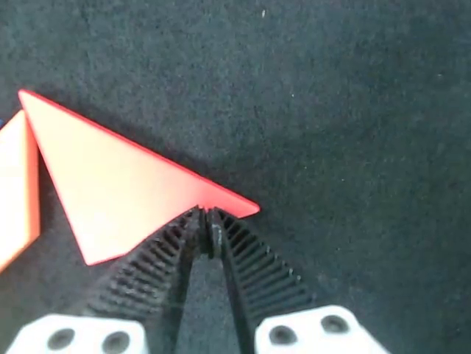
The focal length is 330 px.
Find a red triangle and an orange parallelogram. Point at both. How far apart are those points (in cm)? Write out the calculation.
Red triangle: pixel (120, 191), depth ≈ 12.4 cm
Orange parallelogram: pixel (18, 150), depth ≈ 12.1 cm
Gap across the image ≈ 3.8 cm
Depth gap = 12.4 - 12.1 = 0.3 cm
Straight-line distance = √(gap across the image² + depth gap²) = √(3.8² + 0.3²) = 3.8 cm
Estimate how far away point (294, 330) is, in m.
0.075
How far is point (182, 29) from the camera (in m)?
0.123
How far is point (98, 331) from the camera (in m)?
0.074
